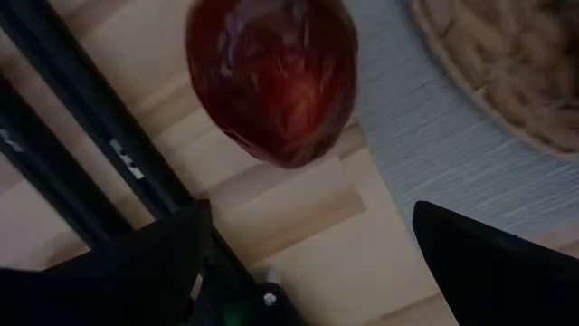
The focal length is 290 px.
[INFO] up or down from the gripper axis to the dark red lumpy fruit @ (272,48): up
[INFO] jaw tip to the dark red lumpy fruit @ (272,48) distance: 0.063 metres
